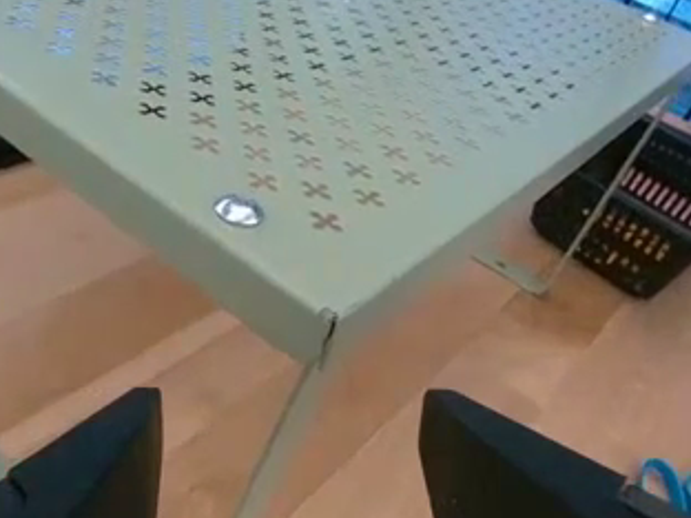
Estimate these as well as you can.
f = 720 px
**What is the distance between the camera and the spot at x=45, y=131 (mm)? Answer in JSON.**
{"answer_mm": 139}

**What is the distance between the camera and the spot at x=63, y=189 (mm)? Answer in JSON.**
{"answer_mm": 372}

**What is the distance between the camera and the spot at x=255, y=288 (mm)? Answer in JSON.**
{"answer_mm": 122}

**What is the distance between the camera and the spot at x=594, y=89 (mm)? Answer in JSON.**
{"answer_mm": 257}

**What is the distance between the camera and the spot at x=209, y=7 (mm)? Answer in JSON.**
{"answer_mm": 215}

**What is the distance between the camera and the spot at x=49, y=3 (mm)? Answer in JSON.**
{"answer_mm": 183}

